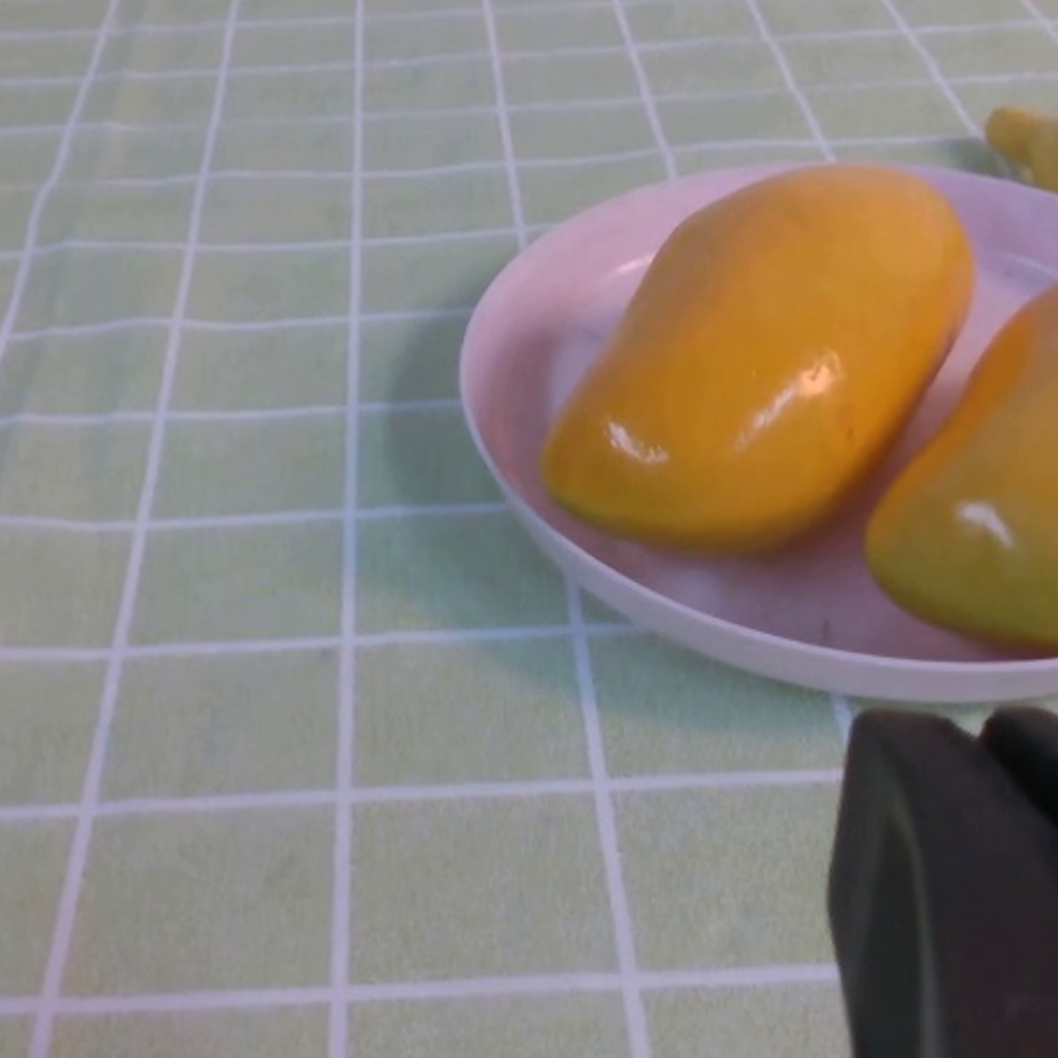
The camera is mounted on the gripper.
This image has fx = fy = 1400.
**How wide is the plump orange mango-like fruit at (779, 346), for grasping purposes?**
6.3 cm

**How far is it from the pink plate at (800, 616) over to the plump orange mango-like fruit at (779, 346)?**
5.6 cm

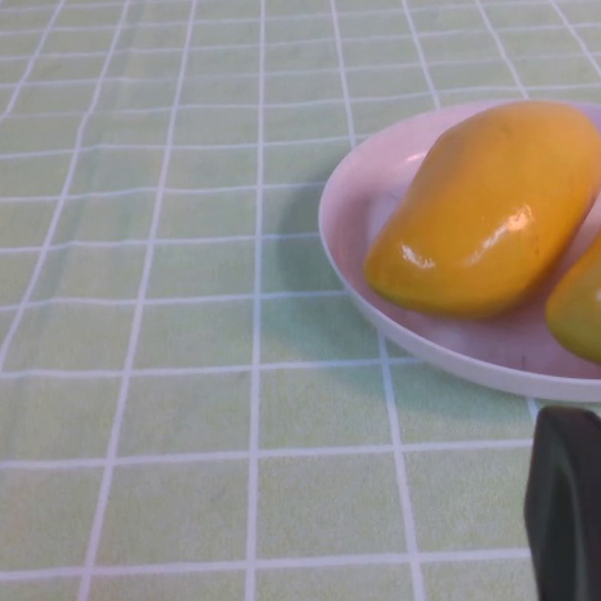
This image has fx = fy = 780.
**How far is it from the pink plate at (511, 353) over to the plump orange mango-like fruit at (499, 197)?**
5.8 cm

